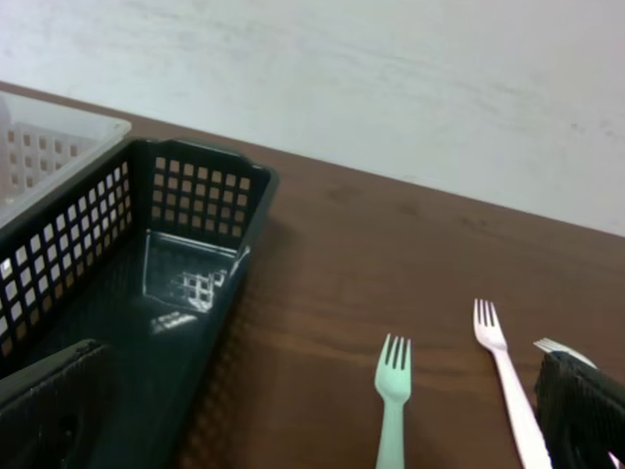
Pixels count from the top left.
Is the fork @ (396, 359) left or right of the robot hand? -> right
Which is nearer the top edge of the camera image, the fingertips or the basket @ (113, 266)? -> The basket @ (113, 266).
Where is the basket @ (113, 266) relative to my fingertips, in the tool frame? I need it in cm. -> 16.4 left, 11.0 down and 23.1 forward
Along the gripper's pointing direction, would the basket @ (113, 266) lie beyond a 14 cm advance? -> Yes.
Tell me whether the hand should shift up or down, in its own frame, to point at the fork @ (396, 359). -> down
